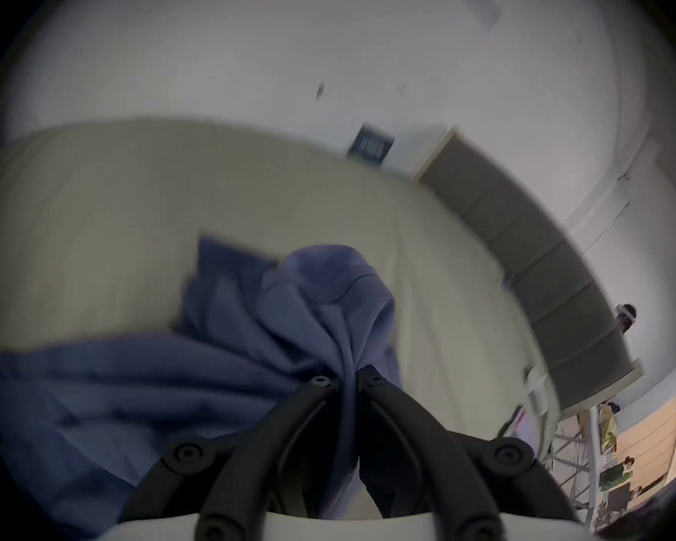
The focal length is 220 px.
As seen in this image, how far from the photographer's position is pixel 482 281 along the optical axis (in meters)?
0.44

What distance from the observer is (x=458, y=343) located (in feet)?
0.93

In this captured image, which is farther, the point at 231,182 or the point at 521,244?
the point at 521,244

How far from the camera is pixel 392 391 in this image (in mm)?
77

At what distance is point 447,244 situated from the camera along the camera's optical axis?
0.46 meters

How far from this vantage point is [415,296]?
303 mm

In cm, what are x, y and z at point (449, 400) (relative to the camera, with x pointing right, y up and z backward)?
(13.8, -16.4, -21.8)

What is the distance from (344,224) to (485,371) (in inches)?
13.12

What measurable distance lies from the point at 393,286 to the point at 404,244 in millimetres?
114

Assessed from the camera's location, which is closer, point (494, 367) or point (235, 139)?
point (494, 367)

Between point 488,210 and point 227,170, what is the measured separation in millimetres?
762

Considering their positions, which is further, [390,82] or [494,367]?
[390,82]

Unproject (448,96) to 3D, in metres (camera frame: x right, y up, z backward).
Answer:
(0.475, 0.778, -0.678)

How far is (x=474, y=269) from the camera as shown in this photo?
45.1 cm

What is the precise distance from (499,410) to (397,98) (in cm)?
102.1

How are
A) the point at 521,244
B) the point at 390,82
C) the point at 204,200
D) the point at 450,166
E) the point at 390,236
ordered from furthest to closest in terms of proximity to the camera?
the point at 450,166
the point at 390,82
the point at 521,244
the point at 390,236
the point at 204,200

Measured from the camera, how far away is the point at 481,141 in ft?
2.82

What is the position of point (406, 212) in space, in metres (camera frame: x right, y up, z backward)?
(0.155, 0.133, -0.467)

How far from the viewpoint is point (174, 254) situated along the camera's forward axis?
0.18 m

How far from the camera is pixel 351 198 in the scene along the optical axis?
39.8 centimetres

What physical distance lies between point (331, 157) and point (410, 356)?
0.49 meters

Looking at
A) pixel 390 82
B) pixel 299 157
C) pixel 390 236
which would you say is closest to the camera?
pixel 390 236

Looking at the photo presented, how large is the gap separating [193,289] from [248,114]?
2.222 feet
